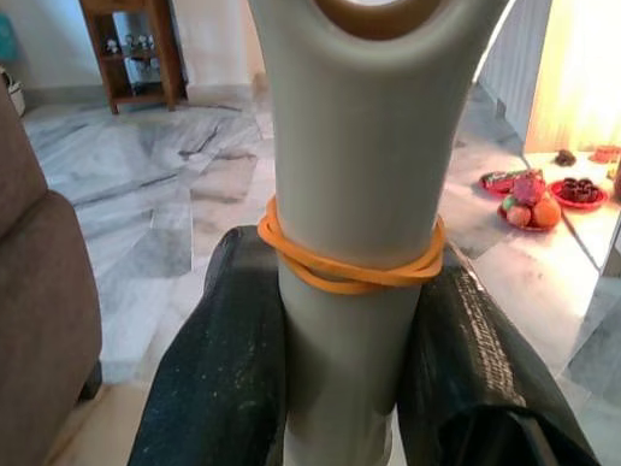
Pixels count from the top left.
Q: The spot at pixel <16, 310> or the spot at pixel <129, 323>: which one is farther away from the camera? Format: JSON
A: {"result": "spot at pixel <129, 323>"}
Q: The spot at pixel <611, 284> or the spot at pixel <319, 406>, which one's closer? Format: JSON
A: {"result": "spot at pixel <319, 406>"}
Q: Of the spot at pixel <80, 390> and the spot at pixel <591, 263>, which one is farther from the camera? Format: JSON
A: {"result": "spot at pixel <591, 263>"}
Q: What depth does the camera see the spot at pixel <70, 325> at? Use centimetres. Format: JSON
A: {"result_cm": 85.8}
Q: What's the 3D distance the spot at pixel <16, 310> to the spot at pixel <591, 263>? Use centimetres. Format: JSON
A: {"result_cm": 127.9}
